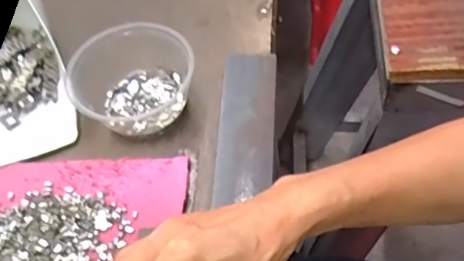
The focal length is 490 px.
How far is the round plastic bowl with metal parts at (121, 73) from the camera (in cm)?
43.3
